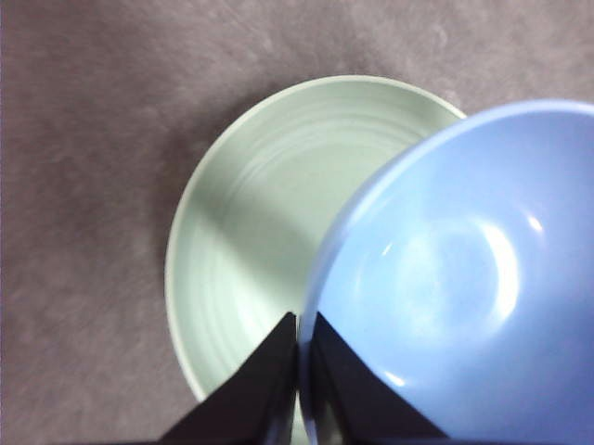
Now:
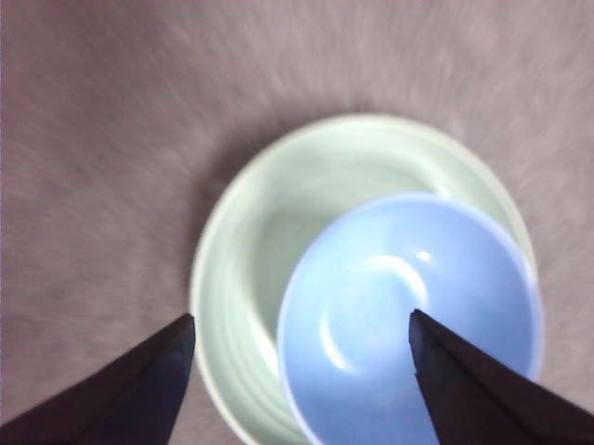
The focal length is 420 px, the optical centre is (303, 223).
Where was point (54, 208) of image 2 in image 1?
[17, 164]
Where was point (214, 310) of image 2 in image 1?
[196, 279]
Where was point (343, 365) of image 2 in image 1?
hidden
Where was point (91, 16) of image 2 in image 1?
out of view
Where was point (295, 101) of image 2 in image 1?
[286, 62]
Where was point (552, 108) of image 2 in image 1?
[548, 83]
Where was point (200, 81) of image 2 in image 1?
[183, 35]
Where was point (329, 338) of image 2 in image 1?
hidden
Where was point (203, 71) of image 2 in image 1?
[188, 25]
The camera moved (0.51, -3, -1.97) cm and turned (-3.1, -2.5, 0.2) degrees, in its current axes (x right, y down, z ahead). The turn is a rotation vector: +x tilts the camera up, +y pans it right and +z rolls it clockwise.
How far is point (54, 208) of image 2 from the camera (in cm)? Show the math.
Same point in image 1: (17, 164)
Lens distortion: small
Corrected for the turn = (17, 164) rotated by (3.1, 2.5, -0.2) degrees = (40, 144)
Disparity in y = 144 − 208 = -64 px
Pixels from centre = 144 − 223 = -79 px
Depth = (focal length × move down − pixels from centre × move ahead) / disparity = (420 × (-3) − (-79) × (-1.97)) / (-64) = (-1260 − 155.63) / (-64) = -1415.63 / (-64) = 22.1 cm
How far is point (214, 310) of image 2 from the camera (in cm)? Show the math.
Same point in image 1: (196, 279)
Lens distortion: small
Corrected for the turn = (196, 279) rotated by (3.1, 2.5, -0.2) degrees = (216, 256)
Disparity in y = 256 − 310 = -54 px
Pixels from centre = 256 − 223 = 33 px
Depth = (focal length × move down − pixels from centre × move ahead) / disparity = (420 × (-3) − 33 × (-1.97)) / (-54) = (-1260 − (-65.01)) / (-54) = -1194.99 / (-54) = 22.1 cm
